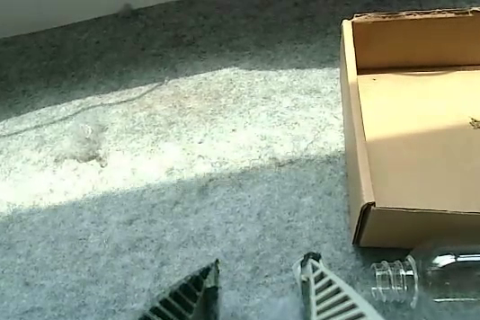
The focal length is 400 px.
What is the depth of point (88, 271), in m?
0.24
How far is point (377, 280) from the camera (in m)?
0.20
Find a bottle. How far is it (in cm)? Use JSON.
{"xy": [448, 273], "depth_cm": 18.3}
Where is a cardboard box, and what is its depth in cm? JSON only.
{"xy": [431, 128], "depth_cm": 26.1}
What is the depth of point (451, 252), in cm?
18.5
